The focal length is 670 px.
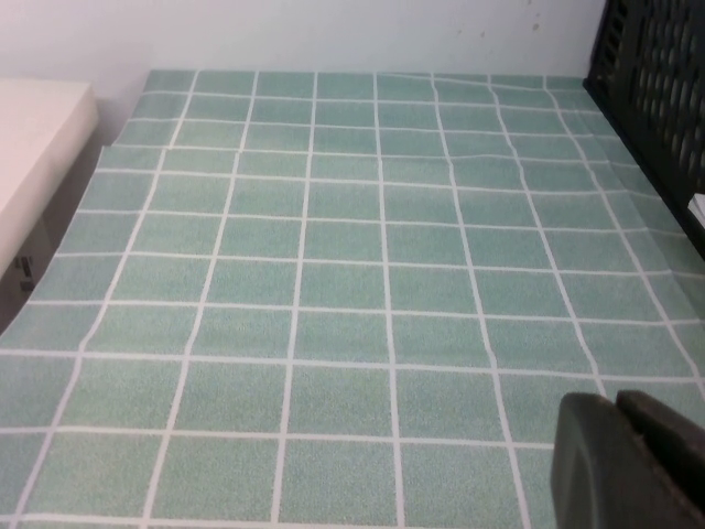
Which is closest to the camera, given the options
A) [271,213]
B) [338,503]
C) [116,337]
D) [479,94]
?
[338,503]

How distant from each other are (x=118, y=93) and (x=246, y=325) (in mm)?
369

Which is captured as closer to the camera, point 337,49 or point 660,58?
point 660,58

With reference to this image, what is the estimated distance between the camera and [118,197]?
44.5 centimetres

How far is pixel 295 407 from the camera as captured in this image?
315mm

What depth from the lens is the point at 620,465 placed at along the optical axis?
0.291 ft

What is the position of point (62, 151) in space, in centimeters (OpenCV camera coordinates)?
(-22.4, -9.2, 51.8)

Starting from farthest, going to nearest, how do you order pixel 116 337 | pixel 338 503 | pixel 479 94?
pixel 479 94 > pixel 116 337 > pixel 338 503

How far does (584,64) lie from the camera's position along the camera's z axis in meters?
0.62

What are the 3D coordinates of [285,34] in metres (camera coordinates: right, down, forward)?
(-0.061, -0.210, 0.596)

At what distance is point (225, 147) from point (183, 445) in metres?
0.27

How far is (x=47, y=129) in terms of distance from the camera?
51.3 cm

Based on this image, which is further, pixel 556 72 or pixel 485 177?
pixel 556 72

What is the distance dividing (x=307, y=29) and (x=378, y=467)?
428 millimetres

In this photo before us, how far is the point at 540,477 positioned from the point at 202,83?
1.458ft

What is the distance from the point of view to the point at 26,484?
0.28 meters

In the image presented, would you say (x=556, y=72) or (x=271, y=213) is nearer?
(x=271, y=213)

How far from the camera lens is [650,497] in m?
0.08

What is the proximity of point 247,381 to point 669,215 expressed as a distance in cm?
31.0

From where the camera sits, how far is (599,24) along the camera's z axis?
0.59m

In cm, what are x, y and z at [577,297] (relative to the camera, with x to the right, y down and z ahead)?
(12.8, 1.5, 38.7)

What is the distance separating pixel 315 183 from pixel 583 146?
0.22 metres

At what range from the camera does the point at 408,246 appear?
16.49 inches
